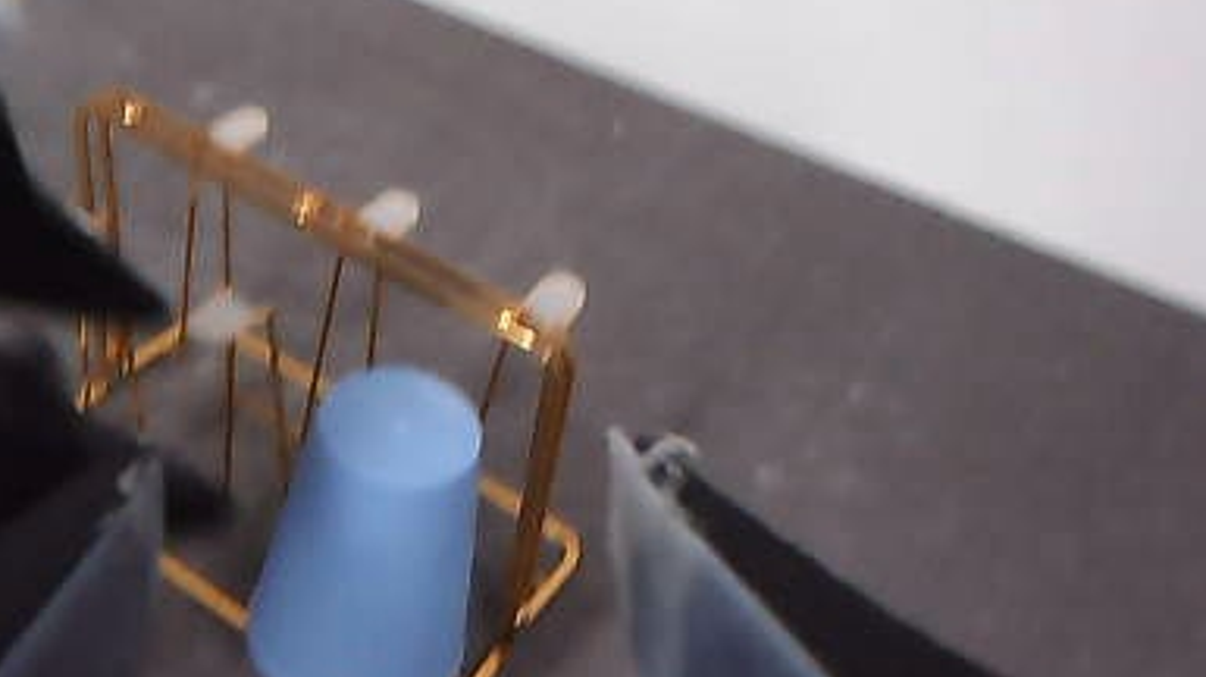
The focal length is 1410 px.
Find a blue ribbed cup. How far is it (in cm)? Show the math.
Location: (364, 590)
Edge pixels: (273, 536), (470, 556)
Size in the image = sqrt((470 - 273)^2 + (556 - 536)^2) = 198 px
Physical size: about 6.8 cm
Distance from the camera = focal length * physical size / size in the image = 1410 * 6.8 / 198 = 48.4 cm
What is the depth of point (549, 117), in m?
0.877
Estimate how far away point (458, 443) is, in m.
0.463
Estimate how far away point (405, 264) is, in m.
0.520
